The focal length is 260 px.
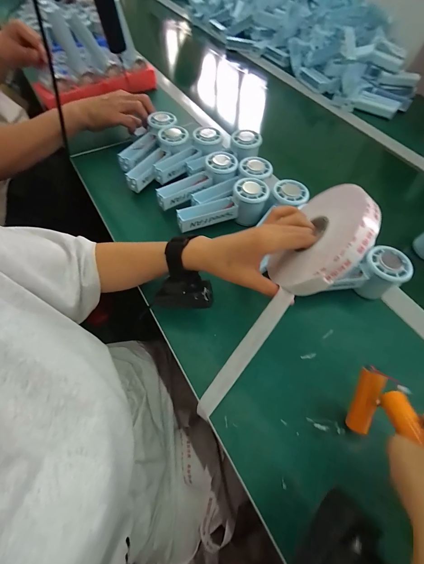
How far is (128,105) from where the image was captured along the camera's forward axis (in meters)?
0.495

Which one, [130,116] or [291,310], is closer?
[291,310]

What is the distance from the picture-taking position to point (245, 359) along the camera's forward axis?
0.895 feet

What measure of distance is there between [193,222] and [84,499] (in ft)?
1.106

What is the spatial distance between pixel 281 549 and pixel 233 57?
1.186 meters

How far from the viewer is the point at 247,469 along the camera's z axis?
266mm

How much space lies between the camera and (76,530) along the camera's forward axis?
17.7 centimetres

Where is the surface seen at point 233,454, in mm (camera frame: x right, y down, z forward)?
(23, 184, 274)

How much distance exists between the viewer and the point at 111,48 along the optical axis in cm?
47.7

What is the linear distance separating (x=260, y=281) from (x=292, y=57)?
84.9 cm

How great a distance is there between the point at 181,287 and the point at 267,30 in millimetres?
992

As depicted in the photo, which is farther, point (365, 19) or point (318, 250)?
point (365, 19)

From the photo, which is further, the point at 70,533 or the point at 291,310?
the point at 291,310

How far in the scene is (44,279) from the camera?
10.73 inches

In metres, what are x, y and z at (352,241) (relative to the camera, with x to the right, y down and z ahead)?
(0.113, -0.033, 0.207)

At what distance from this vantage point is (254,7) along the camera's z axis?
891mm

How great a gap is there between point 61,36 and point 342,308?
30.21 inches

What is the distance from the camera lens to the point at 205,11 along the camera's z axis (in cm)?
93.6

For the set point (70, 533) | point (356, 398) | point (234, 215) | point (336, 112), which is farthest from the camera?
point (336, 112)

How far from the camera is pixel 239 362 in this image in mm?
275

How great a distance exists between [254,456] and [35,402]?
0.711ft

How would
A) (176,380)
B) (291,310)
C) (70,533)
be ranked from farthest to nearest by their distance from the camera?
(176,380) > (291,310) > (70,533)

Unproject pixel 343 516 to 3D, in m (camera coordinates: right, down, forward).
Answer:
(0.090, 0.162, 0.177)
